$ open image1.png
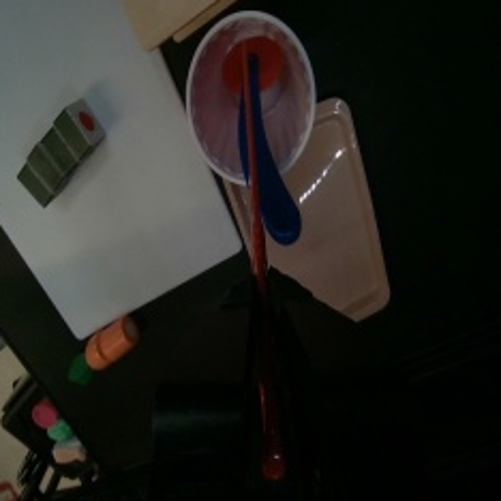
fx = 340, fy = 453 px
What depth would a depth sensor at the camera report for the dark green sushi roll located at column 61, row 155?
The camera is 35.5 centimeters from the dark green sushi roll located at column 61, row 155.
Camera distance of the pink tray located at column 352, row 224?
Its depth is about 41.4 centimeters.
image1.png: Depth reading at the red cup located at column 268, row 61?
It's 29.9 centimeters away.
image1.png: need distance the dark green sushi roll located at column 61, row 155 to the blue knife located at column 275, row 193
Straight line: 24.7 centimeters.
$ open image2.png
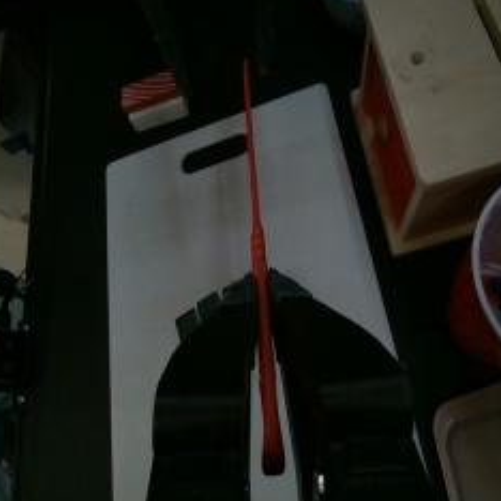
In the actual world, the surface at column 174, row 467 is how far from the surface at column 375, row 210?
31.7 centimeters or so.
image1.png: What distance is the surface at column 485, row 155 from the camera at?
It's about 37.7 centimeters away.
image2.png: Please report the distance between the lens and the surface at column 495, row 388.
It's 27.2 centimeters away.
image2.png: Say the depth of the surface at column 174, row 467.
Looks like 6.9 centimeters.
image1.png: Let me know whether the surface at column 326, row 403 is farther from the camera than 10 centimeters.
No.
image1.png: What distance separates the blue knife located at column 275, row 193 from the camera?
It's 25.9 centimeters away.
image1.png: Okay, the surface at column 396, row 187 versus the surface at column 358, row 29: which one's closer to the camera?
The surface at column 358, row 29 is nearer the lens.
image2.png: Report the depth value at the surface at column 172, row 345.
Depth: 34.1 centimeters.
